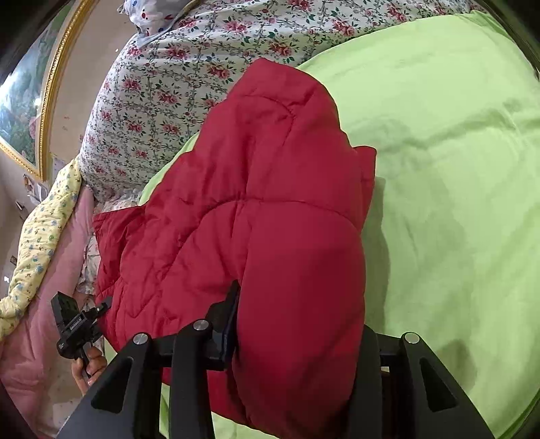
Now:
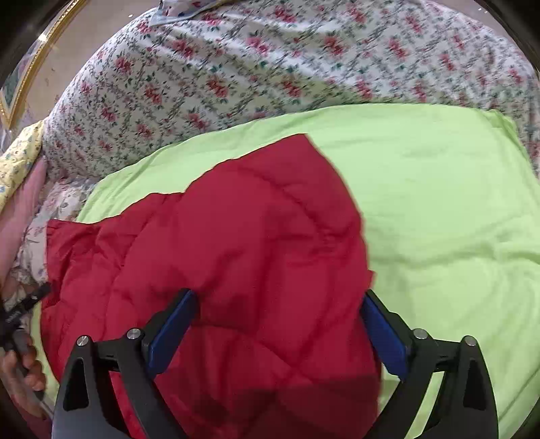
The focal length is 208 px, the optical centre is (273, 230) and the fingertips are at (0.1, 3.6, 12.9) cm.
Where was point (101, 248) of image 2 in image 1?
[150, 213]
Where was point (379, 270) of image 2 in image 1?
[392, 157]
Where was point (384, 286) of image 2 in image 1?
[399, 169]
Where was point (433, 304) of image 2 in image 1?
[456, 176]
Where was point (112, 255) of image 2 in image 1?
[160, 211]
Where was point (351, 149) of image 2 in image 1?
[346, 77]
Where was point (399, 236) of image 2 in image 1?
[405, 127]
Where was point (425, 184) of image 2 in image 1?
[421, 82]
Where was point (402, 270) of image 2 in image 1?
[413, 152]
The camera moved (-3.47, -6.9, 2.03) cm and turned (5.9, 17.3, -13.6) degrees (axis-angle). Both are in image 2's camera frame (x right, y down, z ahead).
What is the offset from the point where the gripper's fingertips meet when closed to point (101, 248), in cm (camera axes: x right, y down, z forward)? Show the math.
Same point in image 1: (150, 213)
Lens distortion: too large to triangulate
Depth by eye ≈ 17.8 cm
Right of the camera ≈ -19.8 cm
Down from the camera ≈ 2.0 cm
From the fingertips = (right, down, depth) - fingertips = (-19.8, 2.0, 17.8) - (0.1, 3.6, 12.9) = (-19.9, -1.6, 4.9) cm
Would closing now pinch that exact spot? no
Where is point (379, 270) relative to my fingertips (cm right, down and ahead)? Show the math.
Same point in image 1: (392, 157)
Lens distortion: too large to triangulate
Depth by eye ≈ 18.7 cm
Right of the camera ≈ 10.6 cm
Down from the camera ≈ 4.0 cm
From the fingertips = (right, down, depth) - fingertips = (10.6, 4.0, 18.7) - (0.1, 3.6, 12.9) = (10.5, 0.4, 5.8) cm
Would closing now pinch that exact spot? no
